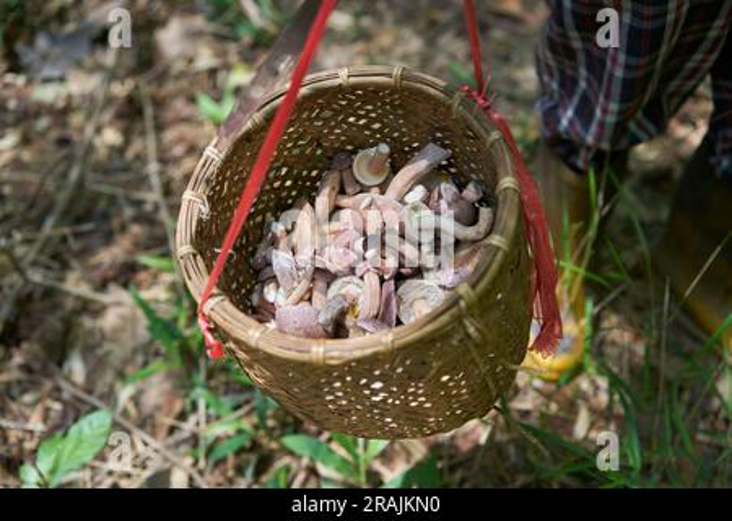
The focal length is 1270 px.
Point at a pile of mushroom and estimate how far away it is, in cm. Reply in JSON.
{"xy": [370, 246], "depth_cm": 87.4}
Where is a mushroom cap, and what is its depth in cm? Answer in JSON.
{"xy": [300, 321], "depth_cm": 83.0}
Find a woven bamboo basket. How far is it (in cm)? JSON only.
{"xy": [397, 357], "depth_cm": 75.5}
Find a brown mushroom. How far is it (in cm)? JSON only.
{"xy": [305, 236], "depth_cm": 89.9}
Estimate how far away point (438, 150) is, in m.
0.893
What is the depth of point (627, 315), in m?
1.136
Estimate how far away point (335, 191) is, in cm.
92.6
